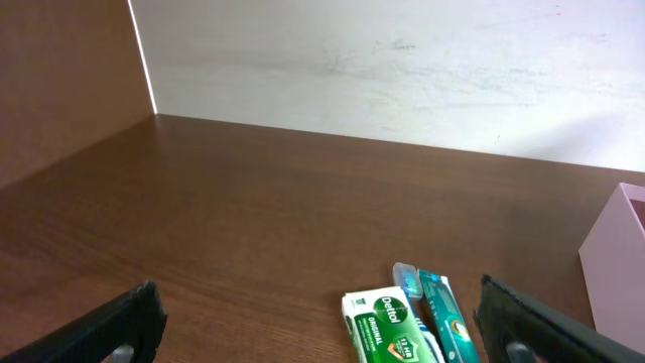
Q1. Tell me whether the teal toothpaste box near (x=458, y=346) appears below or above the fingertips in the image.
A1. below

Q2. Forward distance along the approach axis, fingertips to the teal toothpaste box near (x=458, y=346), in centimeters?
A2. 9.6

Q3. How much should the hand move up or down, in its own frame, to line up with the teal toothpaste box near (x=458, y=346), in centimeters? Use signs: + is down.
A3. 14.8

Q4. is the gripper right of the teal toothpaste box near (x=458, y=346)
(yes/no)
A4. no

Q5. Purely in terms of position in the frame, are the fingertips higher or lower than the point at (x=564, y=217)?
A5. lower

